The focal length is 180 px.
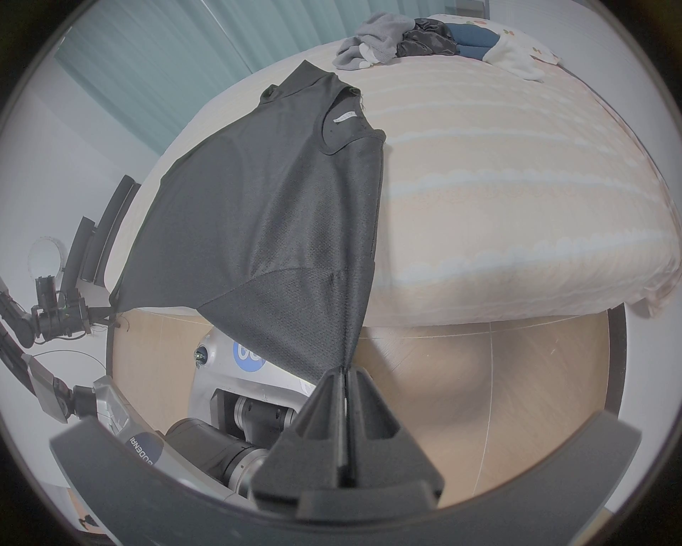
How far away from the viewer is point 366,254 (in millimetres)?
127

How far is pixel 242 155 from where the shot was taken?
9.52 inches

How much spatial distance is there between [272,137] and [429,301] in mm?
308

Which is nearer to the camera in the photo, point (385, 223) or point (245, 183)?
point (385, 223)

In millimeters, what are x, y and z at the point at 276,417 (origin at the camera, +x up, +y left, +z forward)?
(-311, 139, 325)

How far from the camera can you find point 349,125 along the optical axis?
19.4 cm

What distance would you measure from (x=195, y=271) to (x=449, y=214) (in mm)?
284

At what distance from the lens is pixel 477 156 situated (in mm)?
135

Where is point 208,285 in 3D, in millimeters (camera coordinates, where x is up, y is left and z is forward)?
(-14, 153, 185)

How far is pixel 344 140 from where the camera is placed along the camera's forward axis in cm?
17.6

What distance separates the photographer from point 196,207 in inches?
9.40

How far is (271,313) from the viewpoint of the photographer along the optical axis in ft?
0.444

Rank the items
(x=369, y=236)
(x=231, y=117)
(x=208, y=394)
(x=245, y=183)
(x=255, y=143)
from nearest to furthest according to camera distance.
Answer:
(x=369, y=236)
(x=245, y=183)
(x=255, y=143)
(x=208, y=394)
(x=231, y=117)

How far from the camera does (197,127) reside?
52.2cm

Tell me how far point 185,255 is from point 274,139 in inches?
8.44

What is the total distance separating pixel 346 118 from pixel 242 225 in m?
0.193

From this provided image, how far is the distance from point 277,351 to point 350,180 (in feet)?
0.497

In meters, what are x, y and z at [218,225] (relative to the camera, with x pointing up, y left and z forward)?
(0.061, 0.156, 0.205)

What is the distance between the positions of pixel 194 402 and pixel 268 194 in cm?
52.0

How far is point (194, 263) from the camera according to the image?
0.203 metres

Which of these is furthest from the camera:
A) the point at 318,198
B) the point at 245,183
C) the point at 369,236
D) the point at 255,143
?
the point at 255,143

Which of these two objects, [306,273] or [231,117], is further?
[231,117]

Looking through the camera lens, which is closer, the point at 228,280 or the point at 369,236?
the point at 369,236
